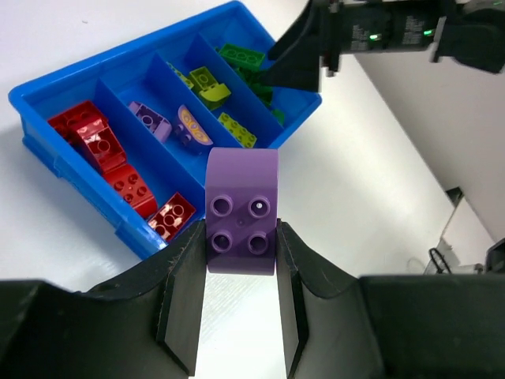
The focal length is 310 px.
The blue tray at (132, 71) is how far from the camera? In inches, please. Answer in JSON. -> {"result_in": 14.6}
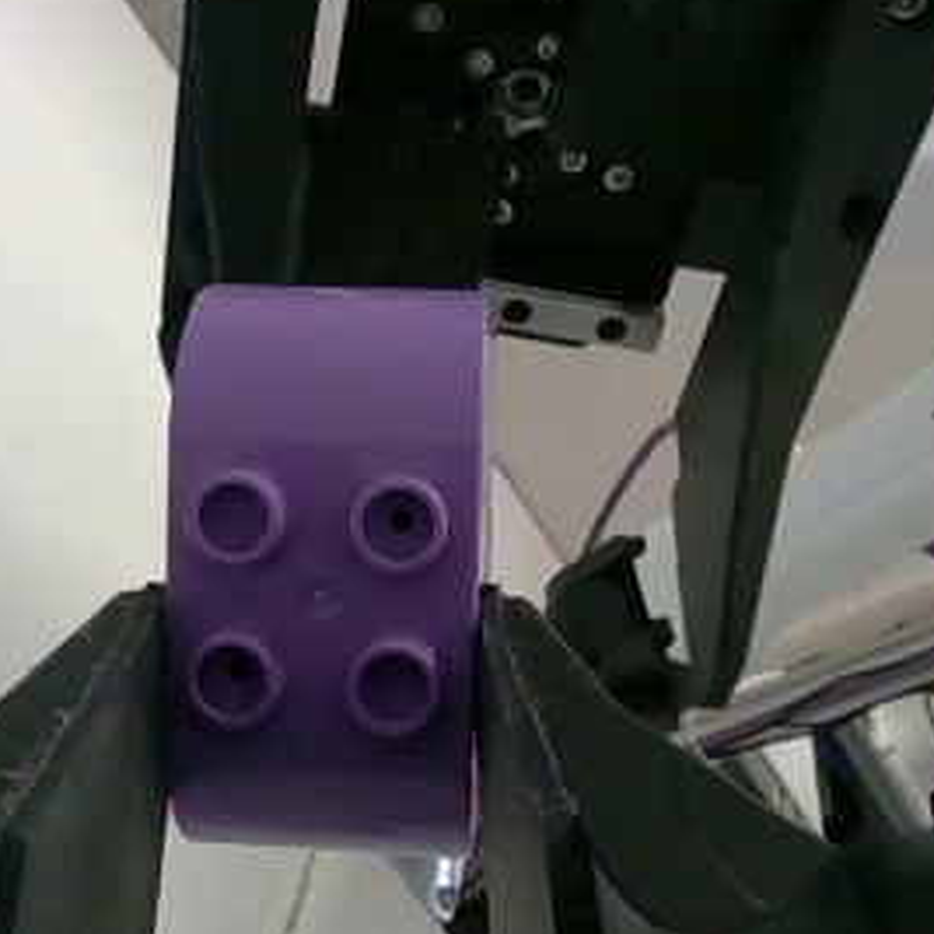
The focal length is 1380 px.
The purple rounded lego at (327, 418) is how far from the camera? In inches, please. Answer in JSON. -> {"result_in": 5.4}
